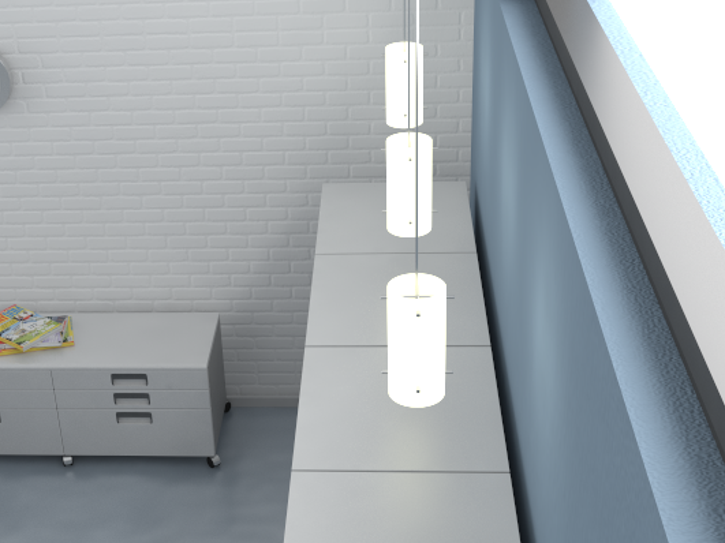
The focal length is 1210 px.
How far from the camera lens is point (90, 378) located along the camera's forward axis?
15.2ft

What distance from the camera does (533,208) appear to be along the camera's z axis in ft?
8.84

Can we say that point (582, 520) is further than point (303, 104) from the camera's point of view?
No

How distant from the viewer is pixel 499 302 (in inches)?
140

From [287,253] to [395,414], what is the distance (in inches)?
72.5

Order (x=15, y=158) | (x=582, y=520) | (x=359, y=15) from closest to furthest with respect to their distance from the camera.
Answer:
(x=582, y=520), (x=359, y=15), (x=15, y=158)

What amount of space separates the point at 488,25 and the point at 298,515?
1767 mm

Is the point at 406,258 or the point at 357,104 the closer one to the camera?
the point at 406,258

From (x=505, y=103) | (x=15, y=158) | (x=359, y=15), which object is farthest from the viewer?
(x=15, y=158)

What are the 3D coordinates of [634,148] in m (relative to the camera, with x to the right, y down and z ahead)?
(0.49, -0.22, 2.23)

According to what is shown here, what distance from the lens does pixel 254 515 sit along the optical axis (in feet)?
15.0

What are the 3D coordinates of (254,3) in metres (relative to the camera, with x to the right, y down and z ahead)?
(-0.40, -0.98, 4.41)

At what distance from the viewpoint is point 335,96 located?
4576 mm

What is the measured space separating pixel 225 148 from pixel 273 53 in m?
0.43

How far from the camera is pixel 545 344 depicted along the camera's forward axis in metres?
2.51

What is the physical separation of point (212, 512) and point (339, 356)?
146 cm

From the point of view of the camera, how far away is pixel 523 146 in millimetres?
2867

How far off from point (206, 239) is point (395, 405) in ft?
6.21

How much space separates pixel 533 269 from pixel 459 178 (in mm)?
2054

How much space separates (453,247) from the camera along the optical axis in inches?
157

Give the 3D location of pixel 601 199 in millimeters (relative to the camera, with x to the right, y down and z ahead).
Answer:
(433, -131, 2254)

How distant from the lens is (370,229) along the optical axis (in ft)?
13.5
